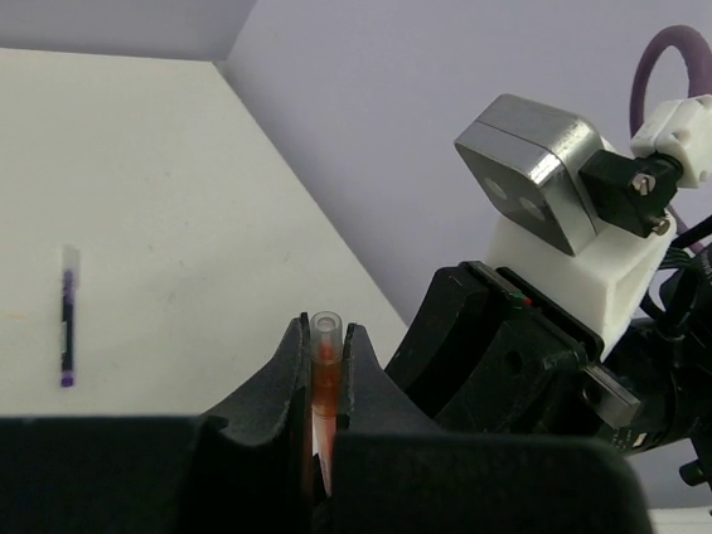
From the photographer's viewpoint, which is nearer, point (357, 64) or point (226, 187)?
point (226, 187)

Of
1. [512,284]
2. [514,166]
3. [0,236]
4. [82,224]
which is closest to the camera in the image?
[514,166]

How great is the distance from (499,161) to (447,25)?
55.9cm

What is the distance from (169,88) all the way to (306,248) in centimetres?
30.2

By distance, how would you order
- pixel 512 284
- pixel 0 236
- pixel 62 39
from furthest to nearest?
pixel 62 39 → pixel 0 236 → pixel 512 284

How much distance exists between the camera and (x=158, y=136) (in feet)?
2.092

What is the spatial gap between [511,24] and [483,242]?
270 millimetres

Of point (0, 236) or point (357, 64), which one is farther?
point (357, 64)

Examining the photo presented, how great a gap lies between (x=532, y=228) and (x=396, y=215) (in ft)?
1.886

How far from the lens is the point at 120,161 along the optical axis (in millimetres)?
578

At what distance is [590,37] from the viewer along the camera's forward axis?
21.43 inches

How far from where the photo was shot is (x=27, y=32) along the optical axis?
1.886 ft

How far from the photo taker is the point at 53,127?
547mm

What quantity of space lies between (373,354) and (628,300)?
0.085 meters

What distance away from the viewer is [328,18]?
711 mm

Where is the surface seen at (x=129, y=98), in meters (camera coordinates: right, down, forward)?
(-0.296, -0.220, 0.643)

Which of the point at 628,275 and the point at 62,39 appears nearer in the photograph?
the point at 628,275

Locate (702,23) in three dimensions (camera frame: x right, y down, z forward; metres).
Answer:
(0.345, -0.242, 0.489)

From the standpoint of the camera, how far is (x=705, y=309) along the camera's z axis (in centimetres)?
17.6

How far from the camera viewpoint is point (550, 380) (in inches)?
5.47

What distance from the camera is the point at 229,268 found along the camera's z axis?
590 millimetres

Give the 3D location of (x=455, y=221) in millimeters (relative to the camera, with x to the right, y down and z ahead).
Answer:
(138, -64, 688)

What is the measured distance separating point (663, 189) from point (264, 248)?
1.817 feet
